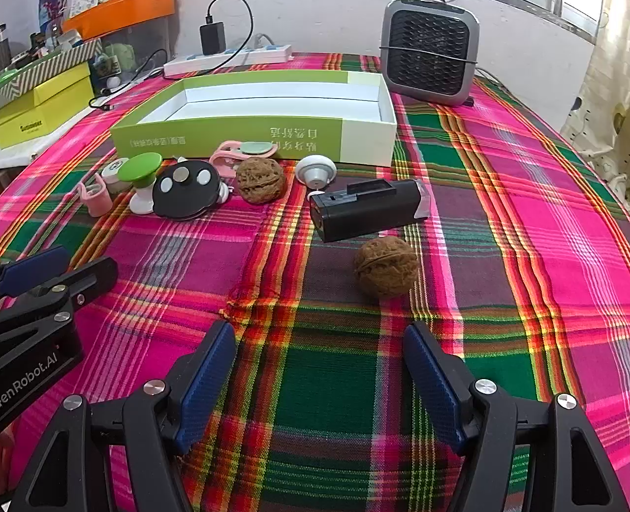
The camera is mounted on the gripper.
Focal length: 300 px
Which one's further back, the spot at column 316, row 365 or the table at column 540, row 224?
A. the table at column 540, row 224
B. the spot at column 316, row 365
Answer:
A
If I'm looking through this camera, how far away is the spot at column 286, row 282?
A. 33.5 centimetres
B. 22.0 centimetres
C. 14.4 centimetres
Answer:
C
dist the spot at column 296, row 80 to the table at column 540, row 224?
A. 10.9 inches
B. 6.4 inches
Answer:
A
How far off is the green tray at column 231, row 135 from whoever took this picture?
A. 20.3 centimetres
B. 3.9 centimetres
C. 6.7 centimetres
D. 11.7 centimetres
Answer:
A
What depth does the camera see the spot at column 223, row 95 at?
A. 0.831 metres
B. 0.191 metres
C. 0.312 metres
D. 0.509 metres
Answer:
C
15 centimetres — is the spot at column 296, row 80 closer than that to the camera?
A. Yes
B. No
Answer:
B
